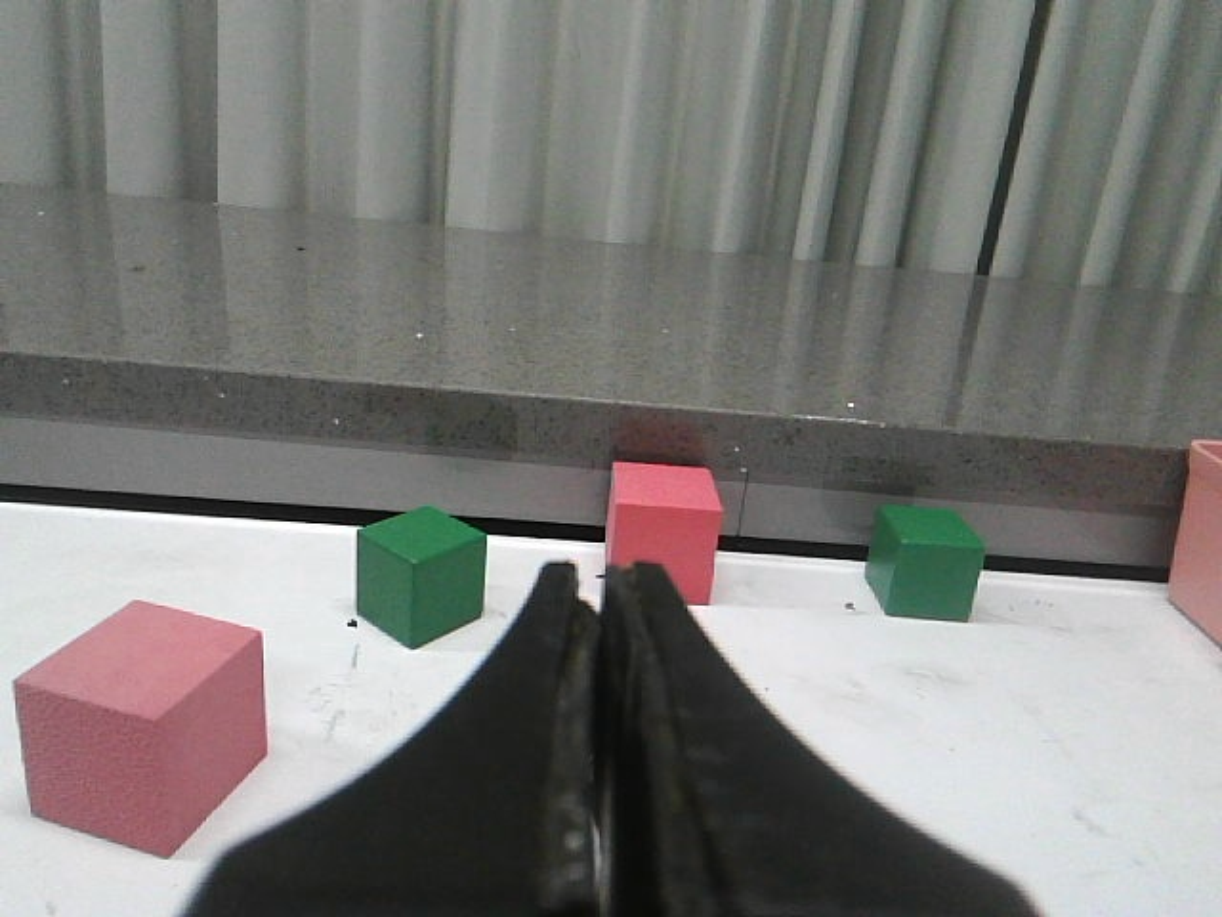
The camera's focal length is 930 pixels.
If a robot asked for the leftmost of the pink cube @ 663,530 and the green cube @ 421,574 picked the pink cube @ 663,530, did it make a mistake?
yes

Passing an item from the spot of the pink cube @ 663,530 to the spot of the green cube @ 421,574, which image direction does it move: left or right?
left

